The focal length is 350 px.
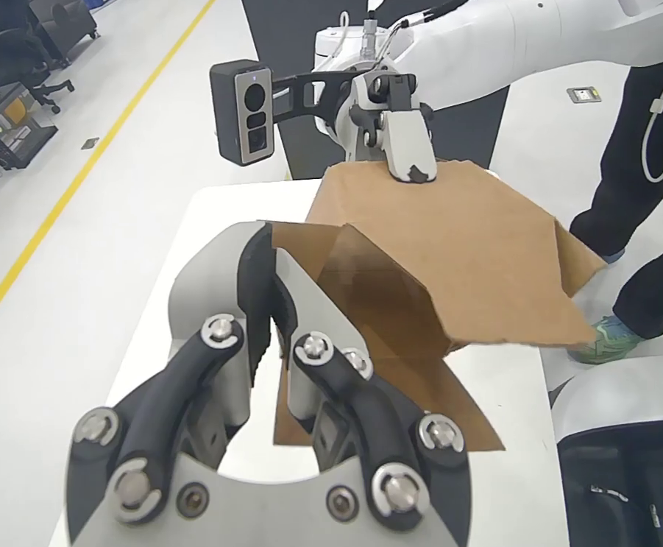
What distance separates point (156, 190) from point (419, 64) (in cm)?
180.6

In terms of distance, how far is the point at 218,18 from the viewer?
9.885 feet

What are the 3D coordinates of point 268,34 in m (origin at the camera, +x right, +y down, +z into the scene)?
(-0.175, -0.701, 0.967)

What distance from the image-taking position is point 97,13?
4.080 m

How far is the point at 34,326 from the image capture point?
1385 mm

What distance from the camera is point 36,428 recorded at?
114.5cm

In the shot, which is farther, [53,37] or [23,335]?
[53,37]

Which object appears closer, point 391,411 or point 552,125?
point 391,411

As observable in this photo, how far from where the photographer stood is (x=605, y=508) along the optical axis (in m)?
0.720

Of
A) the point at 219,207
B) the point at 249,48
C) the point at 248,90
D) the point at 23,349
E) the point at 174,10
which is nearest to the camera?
the point at 248,90

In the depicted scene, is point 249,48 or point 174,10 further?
point 174,10

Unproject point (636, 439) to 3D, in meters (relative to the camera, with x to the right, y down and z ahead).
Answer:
(0.583, 0.317, 0.740)

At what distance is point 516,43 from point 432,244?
11.84 inches

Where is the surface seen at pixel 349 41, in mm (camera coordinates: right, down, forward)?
(18, -211, 313)

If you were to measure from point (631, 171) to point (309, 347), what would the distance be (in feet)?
3.521

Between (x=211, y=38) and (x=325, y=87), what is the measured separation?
3.305 metres

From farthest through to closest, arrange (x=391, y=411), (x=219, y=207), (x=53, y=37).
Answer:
(x=53, y=37) → (x=219, y=207) → (x=391, y=411)

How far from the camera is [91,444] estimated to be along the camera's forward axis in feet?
0.215

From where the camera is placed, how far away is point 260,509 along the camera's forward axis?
0.061m

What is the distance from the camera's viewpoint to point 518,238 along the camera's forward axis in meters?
0.146

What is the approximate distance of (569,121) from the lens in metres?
1.653

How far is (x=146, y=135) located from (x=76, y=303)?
1.248 m

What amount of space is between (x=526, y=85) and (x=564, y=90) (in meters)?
0.169
